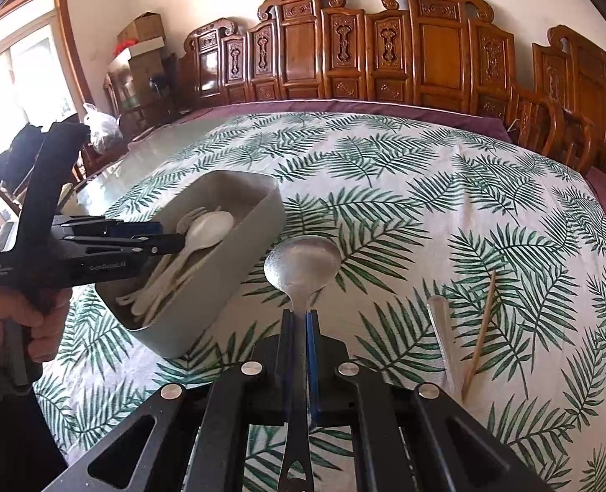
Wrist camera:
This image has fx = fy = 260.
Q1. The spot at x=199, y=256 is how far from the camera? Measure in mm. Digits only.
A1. 271

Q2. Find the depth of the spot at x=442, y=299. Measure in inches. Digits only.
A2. 7.6

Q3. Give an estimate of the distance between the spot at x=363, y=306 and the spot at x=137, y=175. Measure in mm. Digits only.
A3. 599

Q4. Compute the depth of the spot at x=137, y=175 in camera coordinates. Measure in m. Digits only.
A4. 0.523

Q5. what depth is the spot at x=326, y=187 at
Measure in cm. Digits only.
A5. 33.3

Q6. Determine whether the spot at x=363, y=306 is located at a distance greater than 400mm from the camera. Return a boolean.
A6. False

